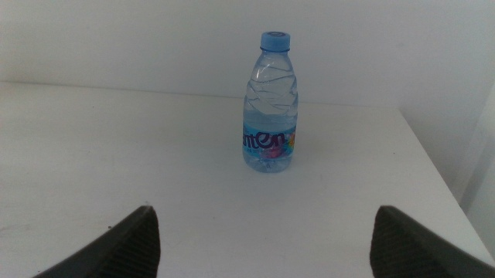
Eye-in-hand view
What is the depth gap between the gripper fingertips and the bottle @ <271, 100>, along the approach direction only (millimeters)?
about 284 millimeters
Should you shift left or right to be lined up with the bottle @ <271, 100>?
right
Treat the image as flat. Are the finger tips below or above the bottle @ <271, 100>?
below
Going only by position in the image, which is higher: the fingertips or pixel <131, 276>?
the fingertips
